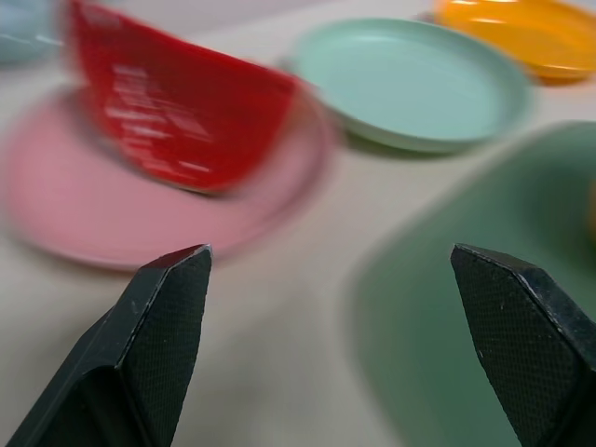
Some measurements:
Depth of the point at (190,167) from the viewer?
approximately 218 mm

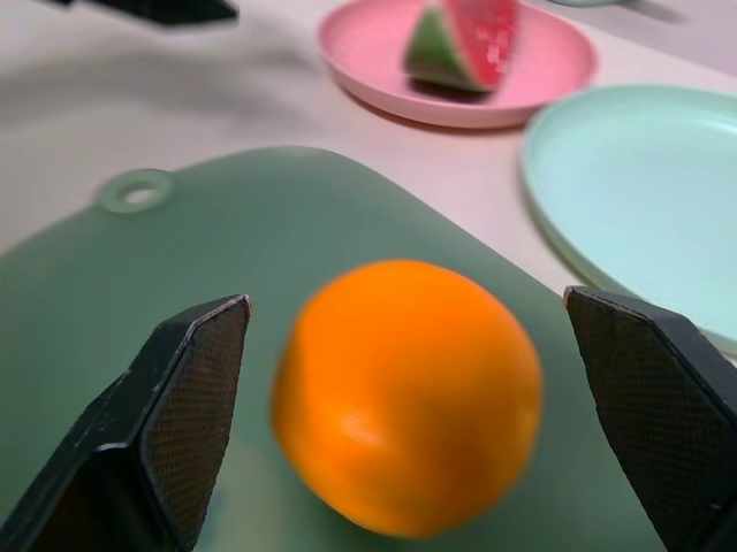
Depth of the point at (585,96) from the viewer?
approximately 283 mm

